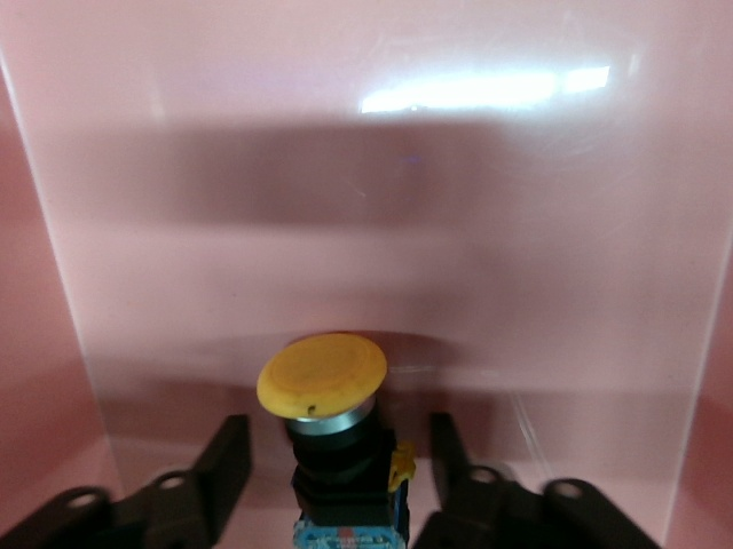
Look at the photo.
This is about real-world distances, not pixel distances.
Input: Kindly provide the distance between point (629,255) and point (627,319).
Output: ~2.0 centimeters
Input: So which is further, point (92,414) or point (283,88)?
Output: Point (92,414)
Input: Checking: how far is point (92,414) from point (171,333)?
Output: ~5.2 centimeters
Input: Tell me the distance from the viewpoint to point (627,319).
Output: ~13.5 centimeters
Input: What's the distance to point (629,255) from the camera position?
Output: ~12.9 centimeters
